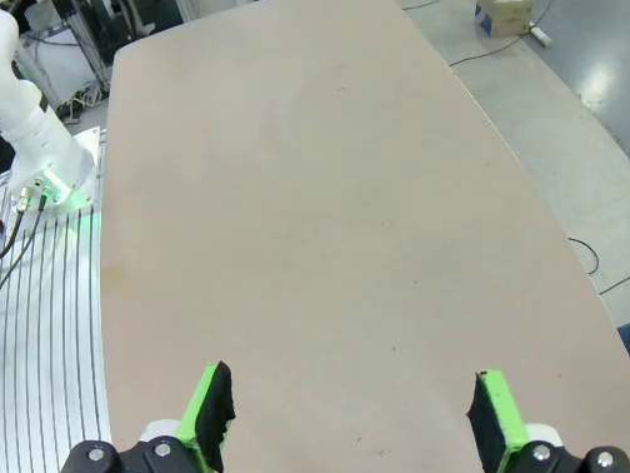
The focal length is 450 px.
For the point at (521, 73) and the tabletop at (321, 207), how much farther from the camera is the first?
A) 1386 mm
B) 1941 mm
A) 1386 mm
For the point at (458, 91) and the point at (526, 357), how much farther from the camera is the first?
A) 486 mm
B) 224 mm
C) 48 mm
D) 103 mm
B) 224 mm
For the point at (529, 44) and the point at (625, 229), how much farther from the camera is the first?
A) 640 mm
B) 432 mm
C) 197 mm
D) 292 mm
A) 640 mm
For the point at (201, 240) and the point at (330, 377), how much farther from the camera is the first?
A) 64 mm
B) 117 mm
B) 117 mm
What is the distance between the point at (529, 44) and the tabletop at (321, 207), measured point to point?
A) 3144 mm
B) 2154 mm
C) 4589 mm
B) 2154 mm
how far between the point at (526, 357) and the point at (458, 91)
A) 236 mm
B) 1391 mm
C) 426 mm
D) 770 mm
C) 426 mm
